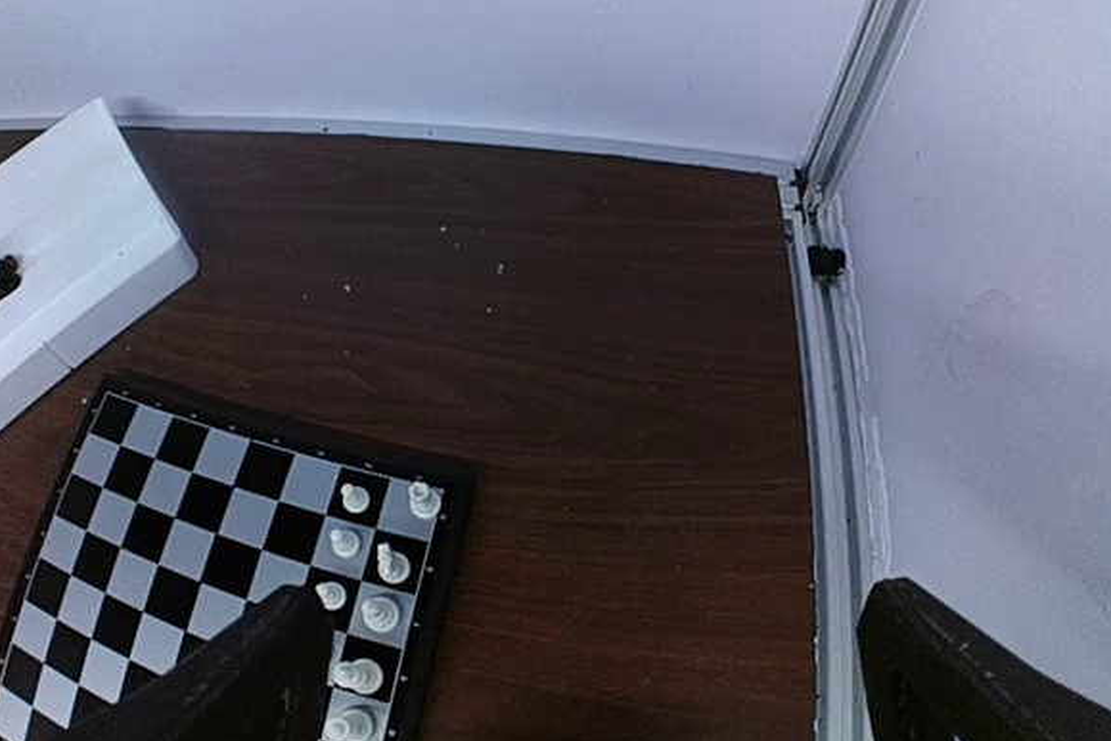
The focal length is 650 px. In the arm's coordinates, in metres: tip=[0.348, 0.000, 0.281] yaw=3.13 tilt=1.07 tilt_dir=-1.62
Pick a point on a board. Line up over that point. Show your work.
Board: pixel (196, 504)
Going straight down, the gripper lands at: (563, 690)
Error right in the picture ~ -0.224 m
Error up in the picture ~ 0.085 m
Picture right, in the arm's axes = (cos(yaw), sin(yaw)) = (cos(3.13), sin(3.13)) = (-1.000, 0.012)
Picture up, in the arm's axes = (-sin(yaw), cos(yaw)) = (-0.012, -1.000)
Move = error right * picture right + error up * picture up = -0.224 * (-1.000, 0.012) + 0.085 * (-0.012, -1.000) = (0.223, -0.088) m
Goal = tip + move = (0.348, 0.000) + (0.223, -0.088) = (0.571, -0.088) m
Length of the move = sqrt(0.223**2 + (-0.088)**2) = 0.240 m
Lined up before moving (within 0.02 m)? 0.240 >= 0.02, so no
